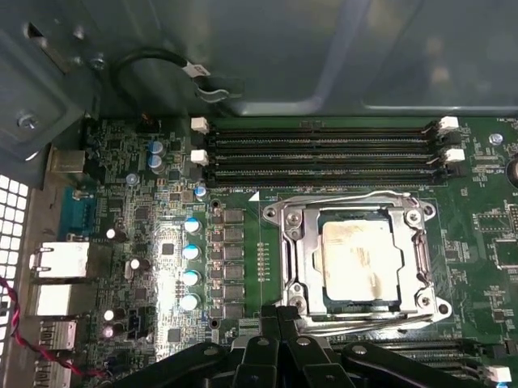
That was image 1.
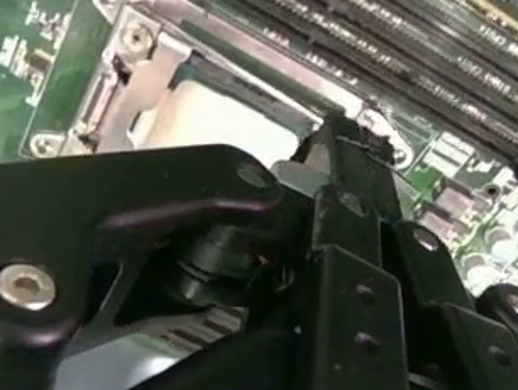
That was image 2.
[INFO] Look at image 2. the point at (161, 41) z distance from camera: 183 mm
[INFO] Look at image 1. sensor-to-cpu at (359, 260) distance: 175 mm
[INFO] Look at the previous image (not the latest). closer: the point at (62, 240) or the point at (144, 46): the point at (144, 46)
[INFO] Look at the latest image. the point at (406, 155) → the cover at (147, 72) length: 79 mm
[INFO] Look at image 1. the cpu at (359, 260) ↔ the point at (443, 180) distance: 73 mm
